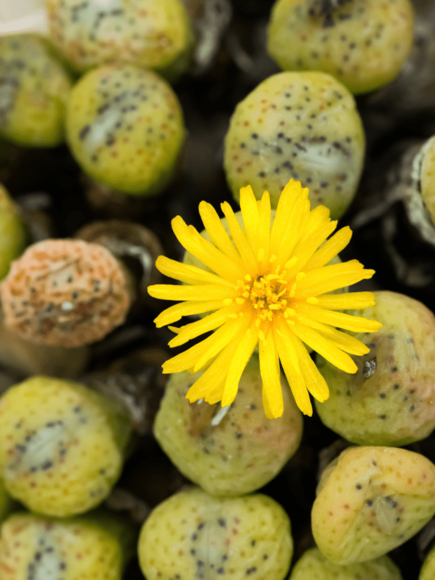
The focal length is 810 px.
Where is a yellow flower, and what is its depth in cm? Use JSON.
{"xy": [265, 299], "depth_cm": 9.8}
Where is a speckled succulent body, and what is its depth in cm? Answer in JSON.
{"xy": [229, 438], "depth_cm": 10.1}
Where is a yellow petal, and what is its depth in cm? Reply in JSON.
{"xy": [271, 375], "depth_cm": 9.3}
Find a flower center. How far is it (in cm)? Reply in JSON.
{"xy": [268, 294], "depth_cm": 9.6}
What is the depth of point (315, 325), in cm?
9.4
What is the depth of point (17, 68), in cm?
11.7
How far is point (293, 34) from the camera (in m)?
0.111
